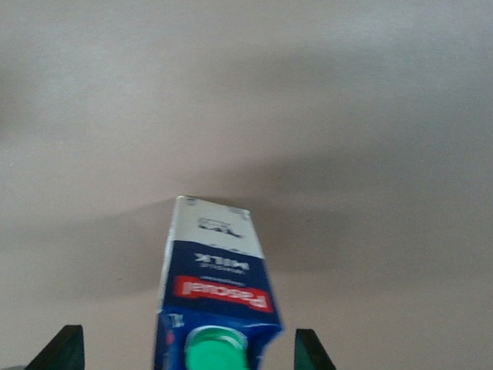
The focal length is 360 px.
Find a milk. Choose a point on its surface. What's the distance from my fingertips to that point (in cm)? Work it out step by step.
Where the fingertips would meet: pixel (189, 348), depth ≈ 16.4 cm
Milk: pixel (214, 287), depth ≈ 21.5 cm
Forward = object depth - fingertip depth = 21.5 - 16.4 = 5.1 cm
Right of the fingertips ≈ 1.2 cm
Down from the fingertips ≈ -1.7 cm
Total distance = √(forward² + right² + down²) = √(5.1² + 1.2² + (-1.7)²) = 5.5 cm
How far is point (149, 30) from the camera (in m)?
0.313
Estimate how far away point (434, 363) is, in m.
0.458
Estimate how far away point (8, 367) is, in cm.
43.6
